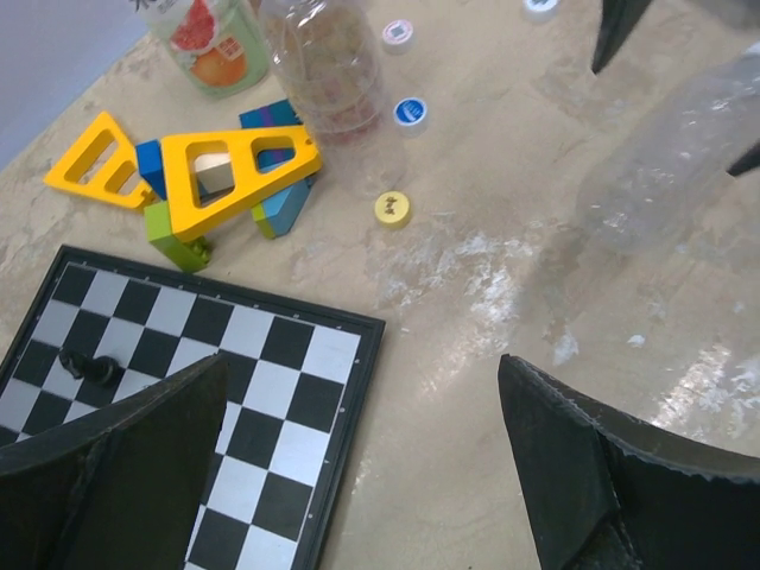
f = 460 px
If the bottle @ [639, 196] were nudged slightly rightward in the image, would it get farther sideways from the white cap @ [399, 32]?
yes
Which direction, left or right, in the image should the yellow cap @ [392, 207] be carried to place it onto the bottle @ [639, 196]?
right
